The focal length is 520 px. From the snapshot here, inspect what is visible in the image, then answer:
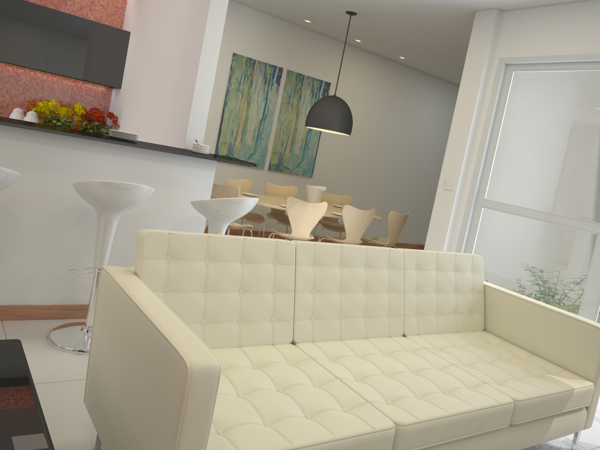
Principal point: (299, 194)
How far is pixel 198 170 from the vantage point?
3753 millimetres

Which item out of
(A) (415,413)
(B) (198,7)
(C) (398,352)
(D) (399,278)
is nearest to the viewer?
(A) (415,413)

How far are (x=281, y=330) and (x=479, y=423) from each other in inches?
37.8

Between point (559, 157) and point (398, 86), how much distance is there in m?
4.52

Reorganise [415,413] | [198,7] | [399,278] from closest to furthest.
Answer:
[415,413]
[399,278]
[198,7]

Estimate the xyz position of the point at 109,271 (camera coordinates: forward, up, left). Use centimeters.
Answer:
(210, -31, 77)

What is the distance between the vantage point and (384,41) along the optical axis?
7579 mm

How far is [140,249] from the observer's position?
2.14 metres

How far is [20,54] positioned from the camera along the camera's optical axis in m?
5.38

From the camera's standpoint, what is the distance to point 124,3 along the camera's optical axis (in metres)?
6.20

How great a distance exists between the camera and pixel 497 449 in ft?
7.80

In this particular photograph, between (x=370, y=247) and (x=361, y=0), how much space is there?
392 cm

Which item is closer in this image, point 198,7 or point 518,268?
point 198,7

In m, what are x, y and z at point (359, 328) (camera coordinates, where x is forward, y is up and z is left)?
(2.79, -0.72, -0.32)

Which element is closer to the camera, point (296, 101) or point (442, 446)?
point (442, 446)

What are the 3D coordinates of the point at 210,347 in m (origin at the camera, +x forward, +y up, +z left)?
(2.26, -0.67, 0.39)

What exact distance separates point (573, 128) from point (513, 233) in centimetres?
110

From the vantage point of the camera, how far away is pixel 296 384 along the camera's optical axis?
210 cm

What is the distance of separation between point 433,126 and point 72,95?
6222 mm

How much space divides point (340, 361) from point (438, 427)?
0.54m

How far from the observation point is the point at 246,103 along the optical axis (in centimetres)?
733

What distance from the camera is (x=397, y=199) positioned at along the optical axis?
9390 millimetres

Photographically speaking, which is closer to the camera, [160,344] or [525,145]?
[160,344]
